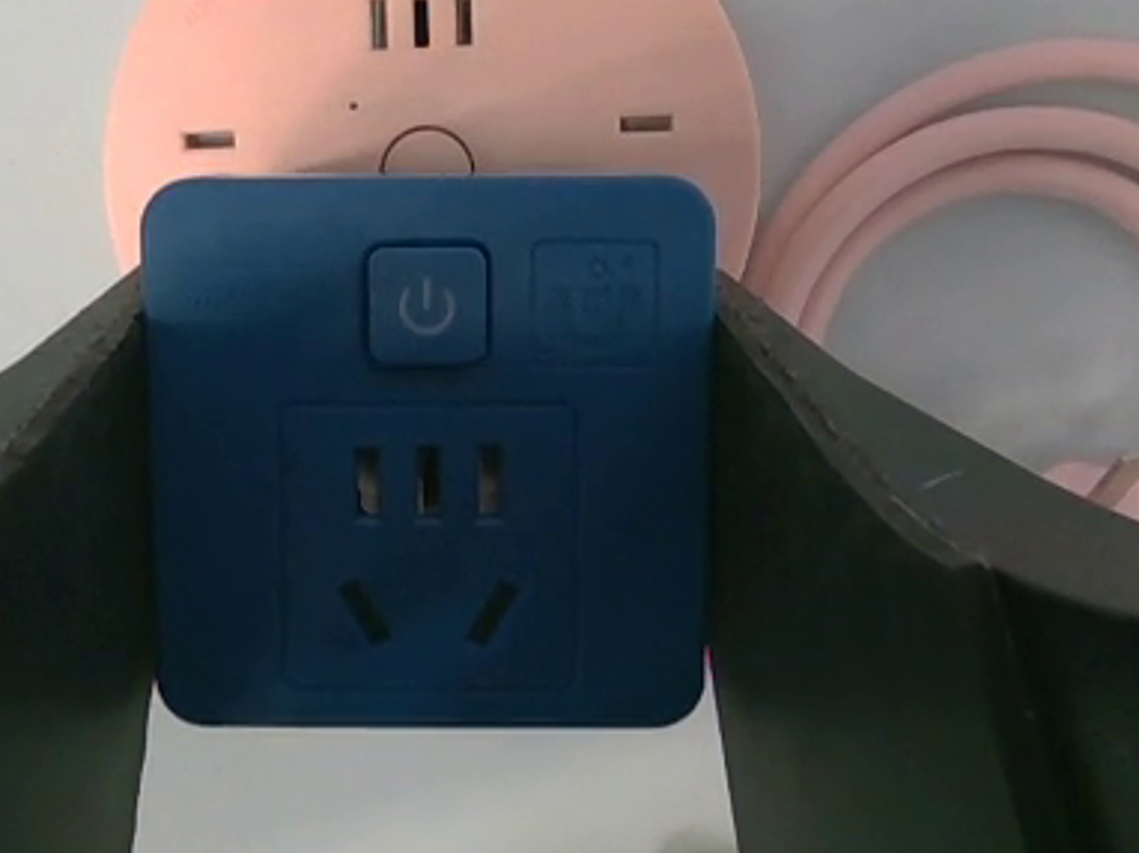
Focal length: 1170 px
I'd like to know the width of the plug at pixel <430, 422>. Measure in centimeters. about 5.9 centimeters
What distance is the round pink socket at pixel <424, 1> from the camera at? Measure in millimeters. about 185 millimeters
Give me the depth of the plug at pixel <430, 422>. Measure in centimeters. about 12.3 centimeters
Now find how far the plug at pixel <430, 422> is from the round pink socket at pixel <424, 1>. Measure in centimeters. about 8.7 centimeters
